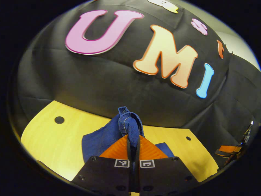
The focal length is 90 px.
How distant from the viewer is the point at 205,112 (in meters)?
0.469

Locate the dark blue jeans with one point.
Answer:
(102, 140)

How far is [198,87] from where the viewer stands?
0.407 meters

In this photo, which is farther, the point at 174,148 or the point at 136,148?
the point at 174,148

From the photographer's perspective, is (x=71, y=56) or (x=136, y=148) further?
(x=71, y=56)

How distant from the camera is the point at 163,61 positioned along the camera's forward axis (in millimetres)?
338

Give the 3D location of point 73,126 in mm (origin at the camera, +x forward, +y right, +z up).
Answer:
(353, -290, -162)

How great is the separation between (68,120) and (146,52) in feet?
1.760

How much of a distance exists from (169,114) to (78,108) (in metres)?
0.568

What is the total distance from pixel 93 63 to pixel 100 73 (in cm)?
6.4

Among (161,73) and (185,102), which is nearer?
(161,73)

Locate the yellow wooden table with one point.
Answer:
(51, 144)

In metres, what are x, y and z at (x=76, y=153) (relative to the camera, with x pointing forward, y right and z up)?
(0.227, -0.224, -0.245)

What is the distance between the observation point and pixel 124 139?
117 millimetres

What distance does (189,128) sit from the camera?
0.571 metres

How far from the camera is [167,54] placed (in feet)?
1.050

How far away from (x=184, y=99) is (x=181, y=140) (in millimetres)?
345

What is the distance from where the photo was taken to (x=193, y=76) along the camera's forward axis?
0.379 metres

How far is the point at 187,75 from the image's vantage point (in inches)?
14.73
